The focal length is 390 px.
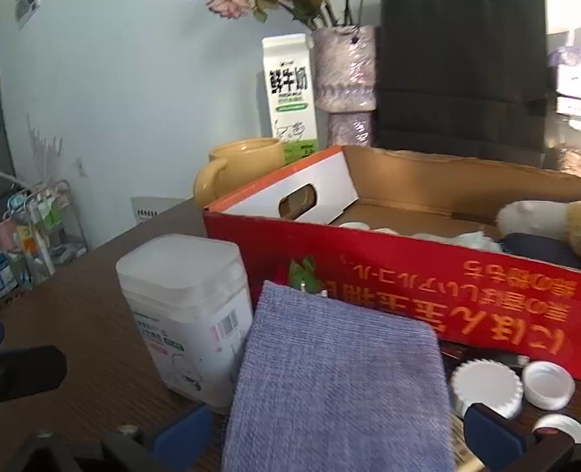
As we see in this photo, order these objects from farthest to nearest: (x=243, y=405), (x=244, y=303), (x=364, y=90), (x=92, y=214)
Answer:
(x=92, y=214) → (x=364, y=90) → (x=244, y=303) → (x=243, y=405)

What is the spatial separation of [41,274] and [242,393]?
1.918 meters

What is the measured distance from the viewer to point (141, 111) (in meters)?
1.124

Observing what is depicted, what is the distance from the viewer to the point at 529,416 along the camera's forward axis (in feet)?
0.504

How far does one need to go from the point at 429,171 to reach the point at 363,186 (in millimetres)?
81

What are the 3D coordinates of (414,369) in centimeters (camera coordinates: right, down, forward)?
(5.8, 6.2, 16.9)

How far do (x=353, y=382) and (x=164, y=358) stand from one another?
0.099 meters

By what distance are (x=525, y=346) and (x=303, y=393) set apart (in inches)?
5.01

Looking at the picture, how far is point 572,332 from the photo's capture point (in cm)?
16.1

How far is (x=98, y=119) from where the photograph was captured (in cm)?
129.1

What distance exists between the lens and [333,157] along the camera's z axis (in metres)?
0.427

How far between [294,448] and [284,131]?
55.5 centimetres

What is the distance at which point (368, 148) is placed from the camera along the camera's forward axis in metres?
0.427

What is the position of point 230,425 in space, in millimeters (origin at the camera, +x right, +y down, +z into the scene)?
(-26, 75, 144)

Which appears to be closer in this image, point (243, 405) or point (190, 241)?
point (243, 405)

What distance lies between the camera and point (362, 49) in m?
0.563

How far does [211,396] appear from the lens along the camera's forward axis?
0.599ft

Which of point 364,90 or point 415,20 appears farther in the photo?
point 364,90

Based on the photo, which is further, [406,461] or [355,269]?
[355,269]

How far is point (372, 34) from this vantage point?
0.555 meters

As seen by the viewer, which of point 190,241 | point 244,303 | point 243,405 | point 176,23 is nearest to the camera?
point 243,405

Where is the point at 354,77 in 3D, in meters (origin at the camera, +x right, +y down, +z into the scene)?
(0.094, -0.257, 0.582)

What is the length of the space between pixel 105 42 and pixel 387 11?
3.395 ft
